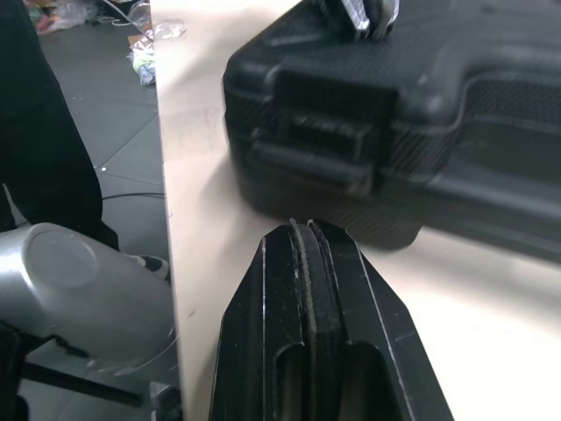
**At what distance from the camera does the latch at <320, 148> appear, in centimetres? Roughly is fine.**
about 10 centimetres

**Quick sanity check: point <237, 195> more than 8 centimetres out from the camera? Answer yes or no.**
yes

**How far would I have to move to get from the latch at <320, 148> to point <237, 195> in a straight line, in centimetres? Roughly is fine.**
about 5 centimetres

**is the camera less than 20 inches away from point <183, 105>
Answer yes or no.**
yes

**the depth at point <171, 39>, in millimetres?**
about 284 millimetres

